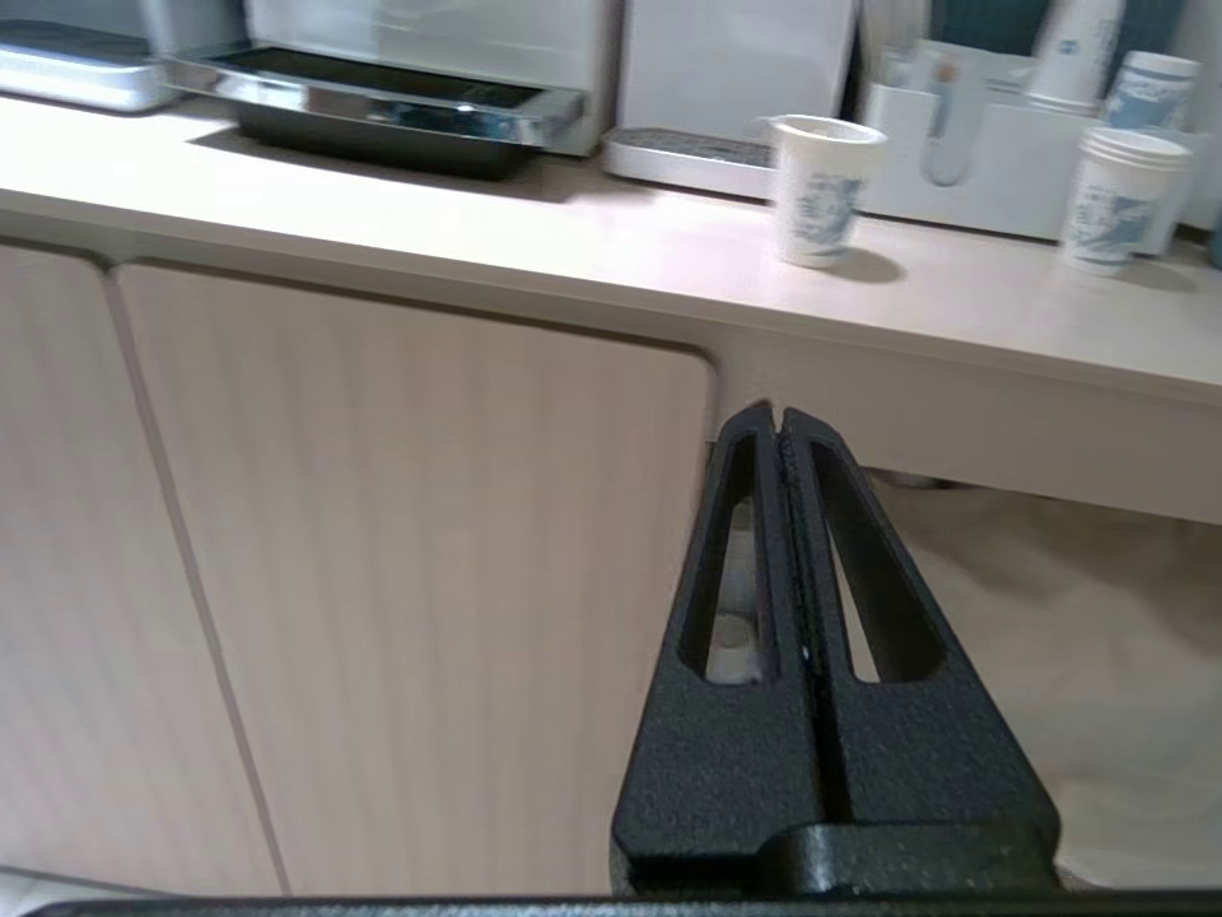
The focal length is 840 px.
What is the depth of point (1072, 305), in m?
0.600
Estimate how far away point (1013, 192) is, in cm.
70.1
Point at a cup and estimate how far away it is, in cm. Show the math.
Location: (826, 150)
Edge pixels: (797, 264), (829, 118)
Apparent size = √((829 - 797)² + (264 - 118)²) = 149 px
True size ≈ 10.5 cm
Distance = focal length · true size / apparent size = 840 · 10.5 / 149 = 59.2 cm
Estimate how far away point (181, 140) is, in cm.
65.8
